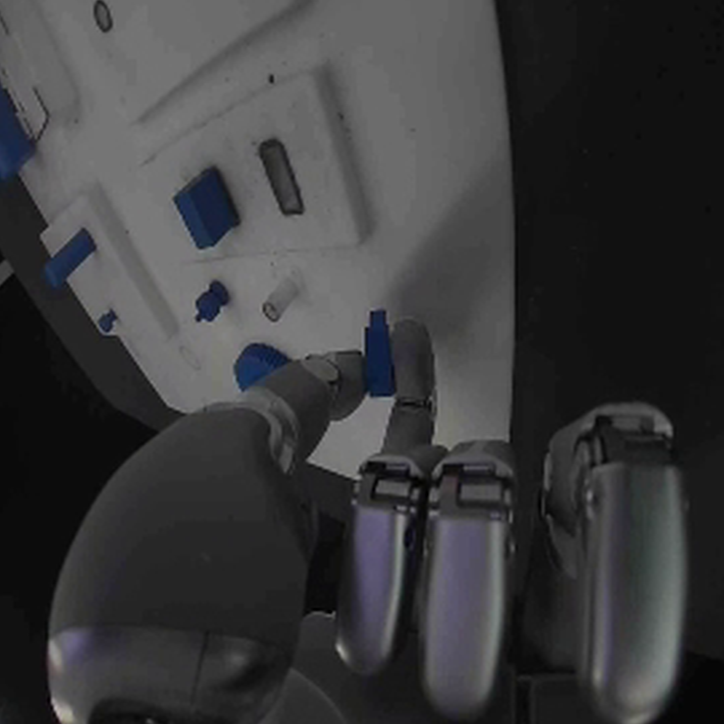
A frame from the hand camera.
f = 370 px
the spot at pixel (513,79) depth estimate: 8.6 centimetres.
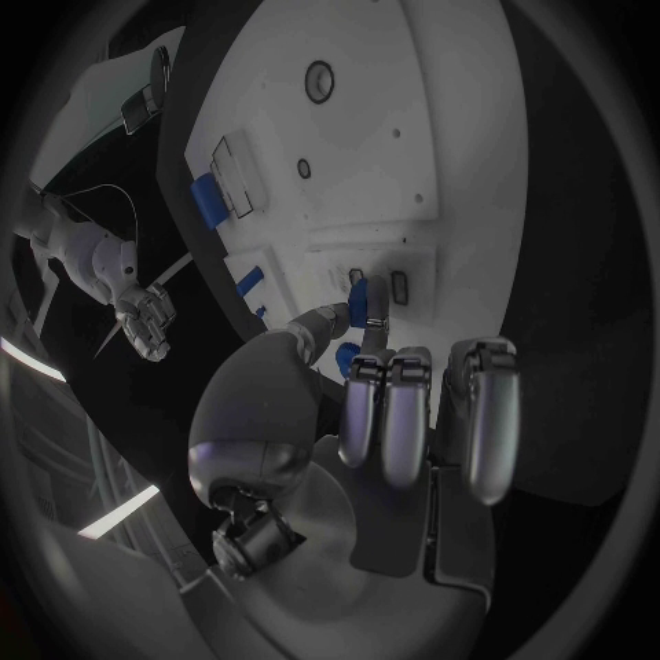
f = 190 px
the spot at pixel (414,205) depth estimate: 9.1 centimetres.
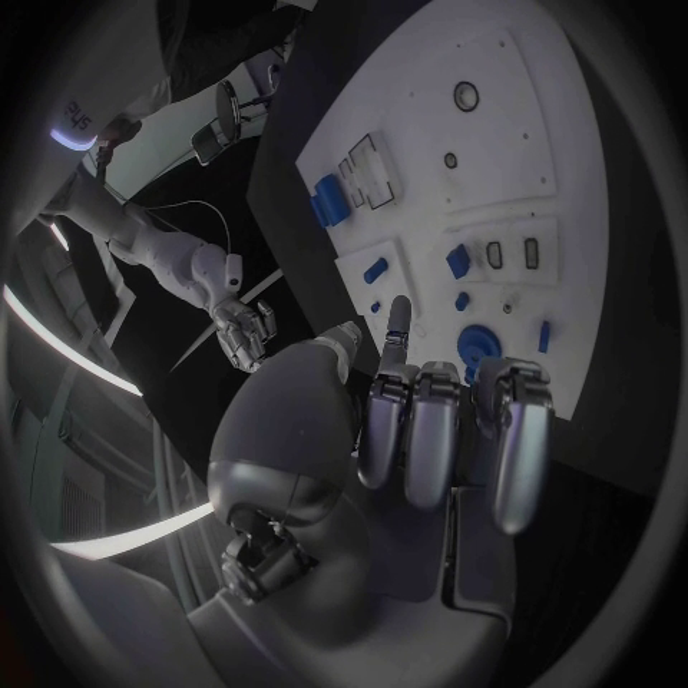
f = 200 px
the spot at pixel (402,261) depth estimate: 25.3 centimetres.
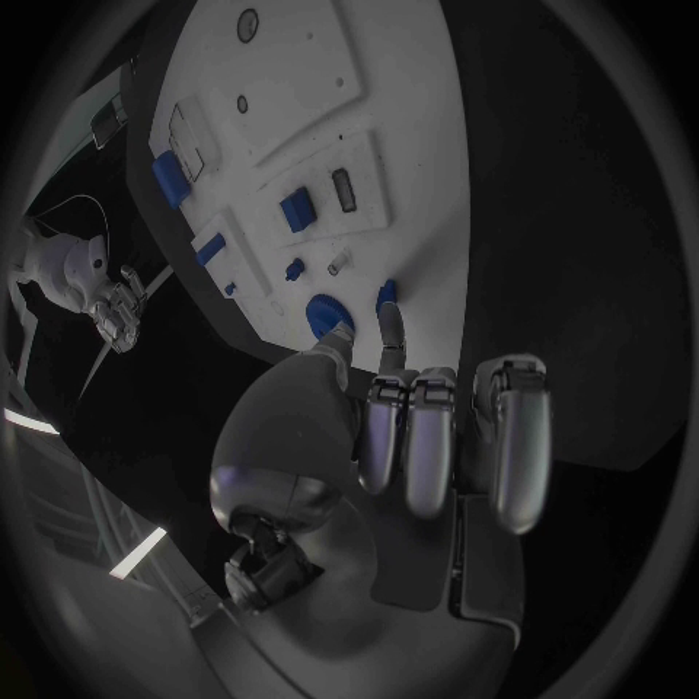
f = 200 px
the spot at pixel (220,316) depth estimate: 51.5 centimetres.
